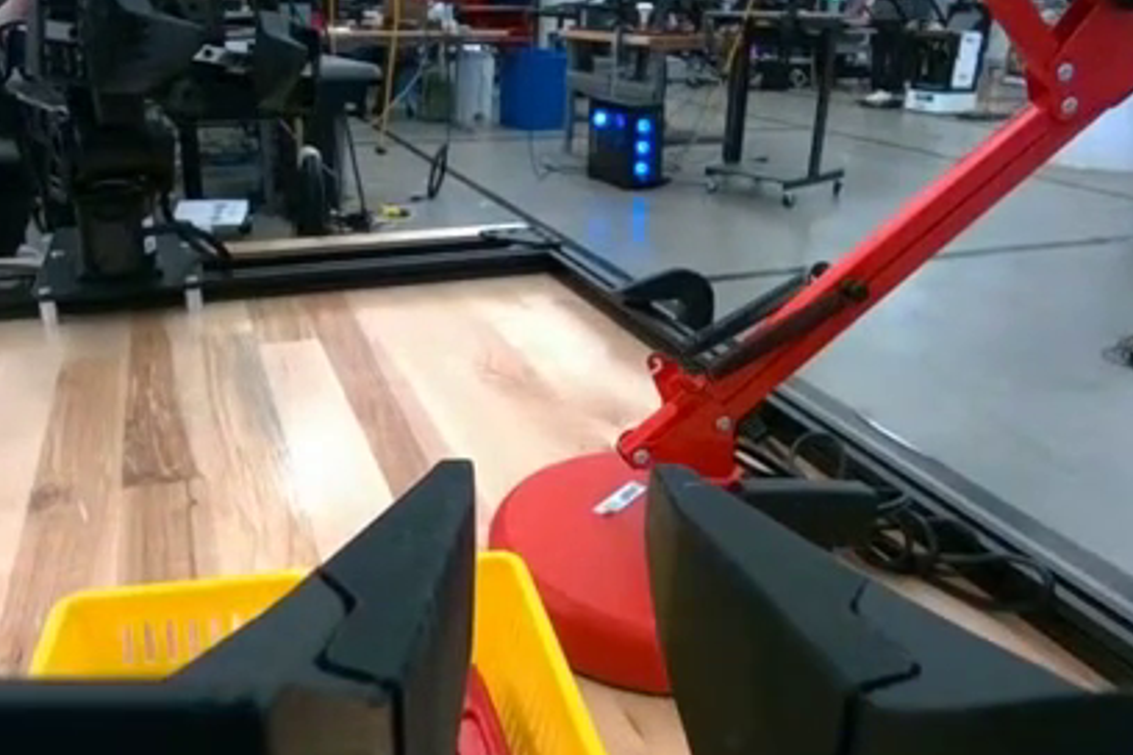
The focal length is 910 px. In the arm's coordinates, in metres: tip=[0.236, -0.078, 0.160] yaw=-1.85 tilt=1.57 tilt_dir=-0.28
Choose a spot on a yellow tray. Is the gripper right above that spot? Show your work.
Yellow tray: at (123, 631)
Spot straight below the gripper: below the picture
Gap right in the picture ≈ -0.125 m
Gap up in the picture ≈ 0.145 m
Picture right, in the arm's axes = (cos(yaw), sin(yaw)) = (cos(-1.85), sin(-1.85)) = (-0.276, -0.961)
Picture up, in the arm's axes = (-sin(yaw), cos(yaw)) = (0.961, -0.276)
Move = gap right × picture right + gap up × picture up = -0.125 × (-0.276, -0.961) + 0.145 × (0.961, -0.276) = (0.174, 0.080) m
Goal = tip + move = (0.236, -0.078) + (0.174, 0.080) = (0.410, 0.002) m
Length of the move = √(0.174² + 0.080²) = 0.192 m
Lined up (within 0.02 m)? 0.192 ≥ 0.02, so no
